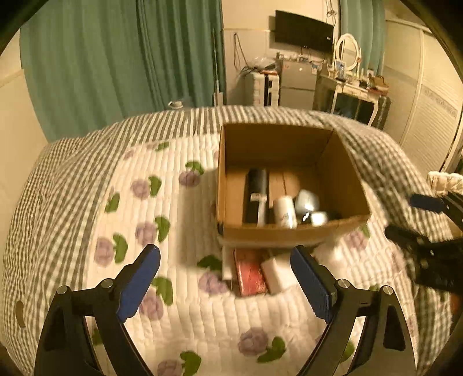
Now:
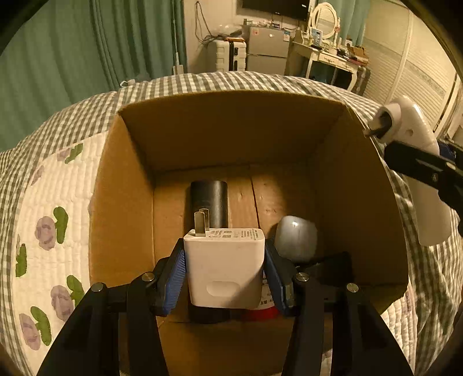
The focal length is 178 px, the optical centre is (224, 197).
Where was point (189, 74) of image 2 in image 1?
[241, 106]
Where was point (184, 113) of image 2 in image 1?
[253, 131]
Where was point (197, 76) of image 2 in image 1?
[247, 109]
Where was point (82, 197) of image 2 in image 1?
[173, 173]
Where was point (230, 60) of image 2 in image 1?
[265, 92]
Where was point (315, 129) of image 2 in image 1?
[318, 144]
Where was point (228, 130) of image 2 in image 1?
[272, 143]
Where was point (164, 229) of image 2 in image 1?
[232, 193]
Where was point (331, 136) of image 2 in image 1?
[328, 148]
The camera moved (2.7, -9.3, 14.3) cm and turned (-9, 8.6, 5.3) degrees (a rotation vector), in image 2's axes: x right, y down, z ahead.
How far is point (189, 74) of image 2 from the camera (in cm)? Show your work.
In image 1: (241, 106)
Lens distortion: too large to triangulate
Depth by eye ≈ 33.0 cm
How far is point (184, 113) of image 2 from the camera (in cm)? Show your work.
In image 1: (253, 131)
Lens distortion: too large to triangulate
Depth by eye ≈ 13.1 cm
